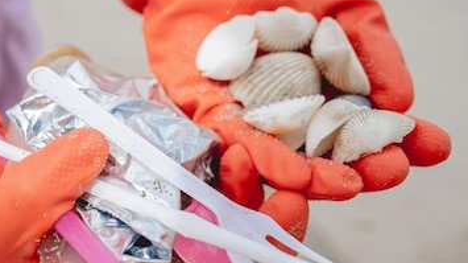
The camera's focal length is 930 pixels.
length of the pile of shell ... 8.8cm
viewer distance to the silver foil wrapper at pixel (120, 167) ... 34.6cm
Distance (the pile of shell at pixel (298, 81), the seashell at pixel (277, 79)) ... 0.9cm
